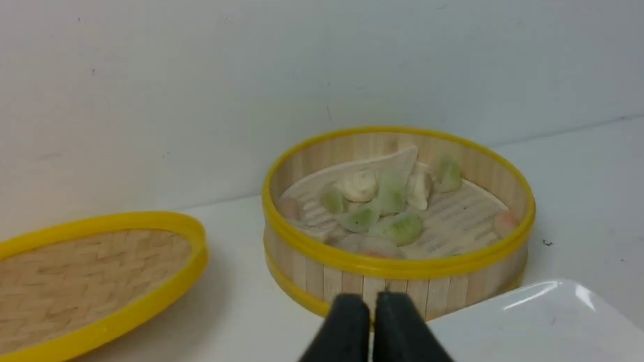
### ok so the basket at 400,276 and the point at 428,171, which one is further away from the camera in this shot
the point at 428,171

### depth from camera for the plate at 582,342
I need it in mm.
524 mm

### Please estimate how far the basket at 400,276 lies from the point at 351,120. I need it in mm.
276 mm

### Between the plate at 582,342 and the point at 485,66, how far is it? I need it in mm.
367 mm

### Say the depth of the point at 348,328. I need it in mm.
99 mm

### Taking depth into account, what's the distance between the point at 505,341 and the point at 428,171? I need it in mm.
220 mm

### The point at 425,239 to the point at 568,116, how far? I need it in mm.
389 mm

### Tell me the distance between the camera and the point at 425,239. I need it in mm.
596 mm

